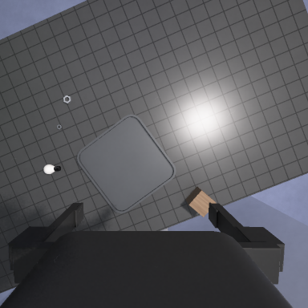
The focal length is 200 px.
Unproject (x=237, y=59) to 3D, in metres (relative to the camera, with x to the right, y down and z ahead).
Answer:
(0.190, -0.214, 0.466)

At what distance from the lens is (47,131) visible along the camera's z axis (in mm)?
467

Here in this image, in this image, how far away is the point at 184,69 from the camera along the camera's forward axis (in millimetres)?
465

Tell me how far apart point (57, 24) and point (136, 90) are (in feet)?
0.781

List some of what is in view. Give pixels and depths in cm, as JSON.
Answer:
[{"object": "nut", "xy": [65, 100], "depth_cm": 45.9}, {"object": "bulb", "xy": [51, 168], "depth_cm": 45.3}, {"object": "cube", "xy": [199, 201], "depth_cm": 43.9}, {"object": "tray", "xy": [126, 164], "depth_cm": 47.1}]

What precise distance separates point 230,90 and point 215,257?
1.514 ft

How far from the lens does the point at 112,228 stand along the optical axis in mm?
482

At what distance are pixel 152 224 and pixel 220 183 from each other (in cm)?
18.9

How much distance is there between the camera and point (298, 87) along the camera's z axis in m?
0.471

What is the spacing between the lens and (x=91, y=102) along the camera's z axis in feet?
1.527

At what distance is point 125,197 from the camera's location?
1.560 ft

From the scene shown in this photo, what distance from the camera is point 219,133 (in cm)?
47.4

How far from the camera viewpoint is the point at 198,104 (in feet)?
1.541

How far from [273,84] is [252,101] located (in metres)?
0.059

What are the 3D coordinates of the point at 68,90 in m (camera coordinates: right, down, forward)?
(-0.201, -0.150, 0.463)
